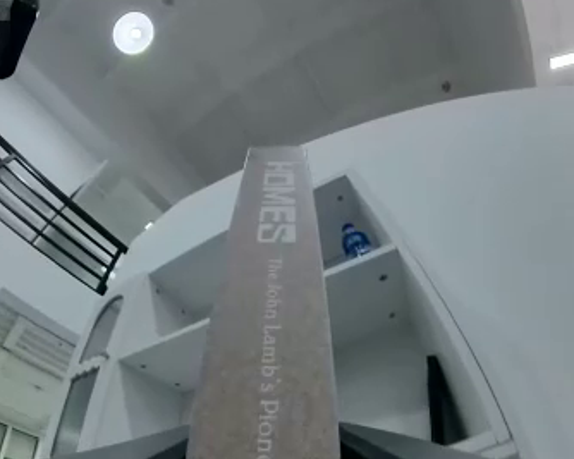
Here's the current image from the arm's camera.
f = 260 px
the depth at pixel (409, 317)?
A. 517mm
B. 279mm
A
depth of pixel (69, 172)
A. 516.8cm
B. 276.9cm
B
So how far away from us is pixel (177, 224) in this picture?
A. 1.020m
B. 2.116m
B
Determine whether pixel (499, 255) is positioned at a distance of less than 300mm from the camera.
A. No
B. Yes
A
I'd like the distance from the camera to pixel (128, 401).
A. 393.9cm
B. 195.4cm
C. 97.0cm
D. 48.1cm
D
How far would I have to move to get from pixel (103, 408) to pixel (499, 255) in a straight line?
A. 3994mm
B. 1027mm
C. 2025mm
B
